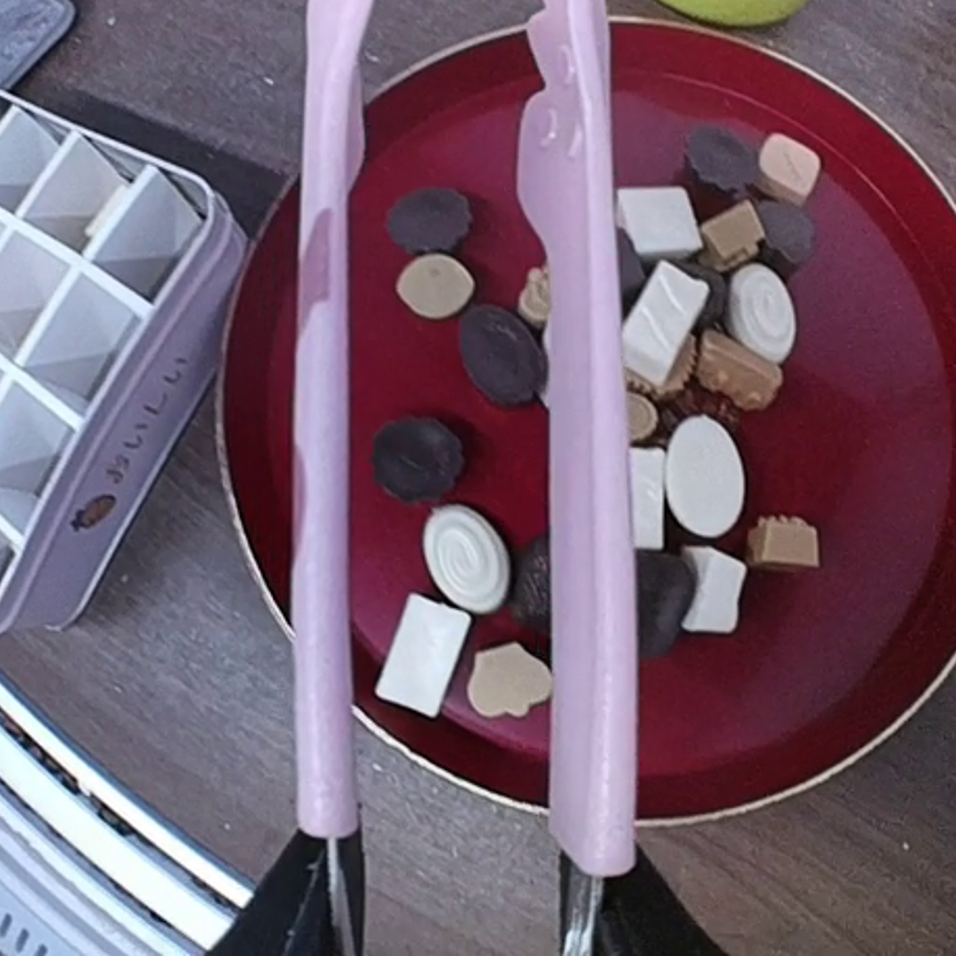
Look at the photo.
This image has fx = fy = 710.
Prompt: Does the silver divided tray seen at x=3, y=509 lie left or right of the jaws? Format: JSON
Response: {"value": "left"}

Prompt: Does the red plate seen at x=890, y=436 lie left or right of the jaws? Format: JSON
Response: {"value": "right"}

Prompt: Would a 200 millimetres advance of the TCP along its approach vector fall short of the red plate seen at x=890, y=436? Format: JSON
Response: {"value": false}

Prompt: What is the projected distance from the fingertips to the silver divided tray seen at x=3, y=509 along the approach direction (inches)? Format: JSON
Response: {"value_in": 5.0}

